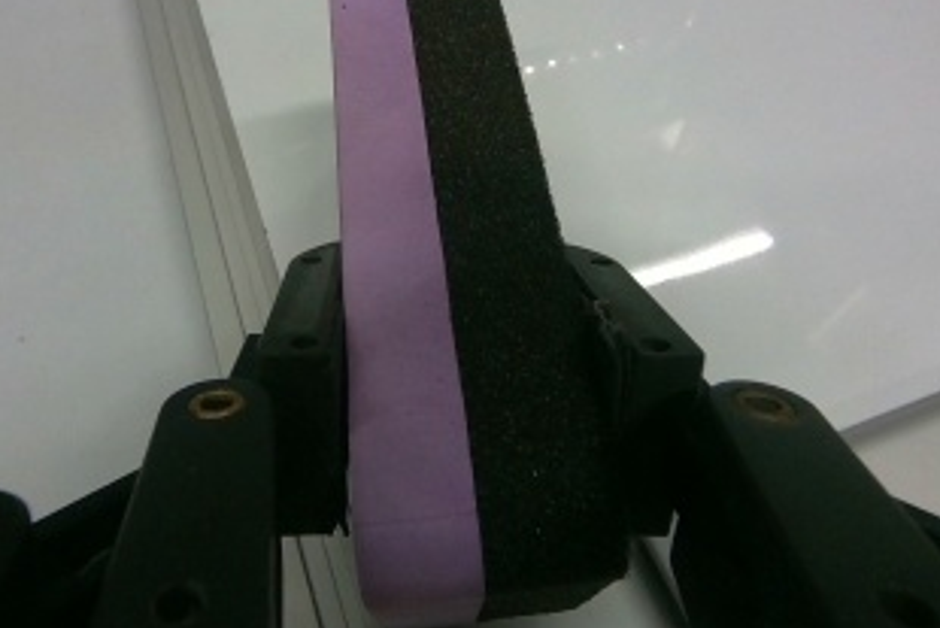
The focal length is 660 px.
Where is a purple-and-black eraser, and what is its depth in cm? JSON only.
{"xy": [483, 489], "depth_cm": 7.6}
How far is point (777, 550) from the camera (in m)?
0.054
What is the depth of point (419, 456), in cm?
7.8
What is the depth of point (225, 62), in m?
0.190
